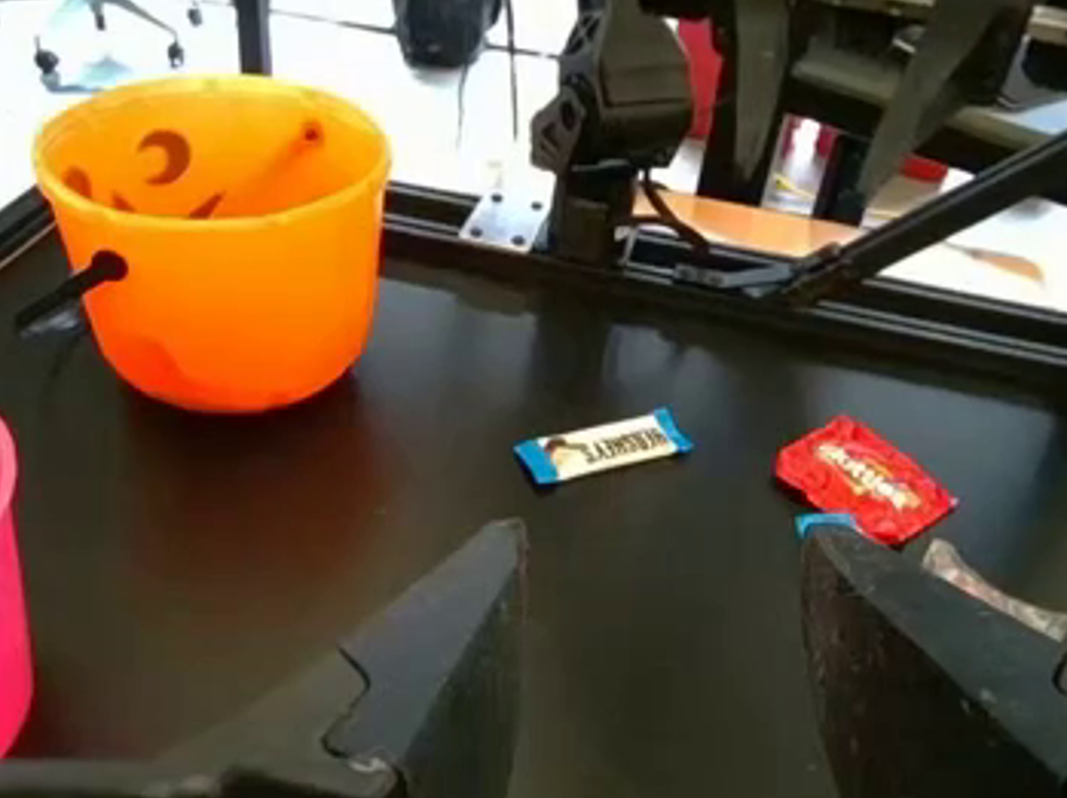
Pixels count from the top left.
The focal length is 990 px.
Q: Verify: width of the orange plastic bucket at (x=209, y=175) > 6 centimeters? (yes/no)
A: Yes.
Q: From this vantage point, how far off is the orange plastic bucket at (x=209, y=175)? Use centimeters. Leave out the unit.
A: 58.3
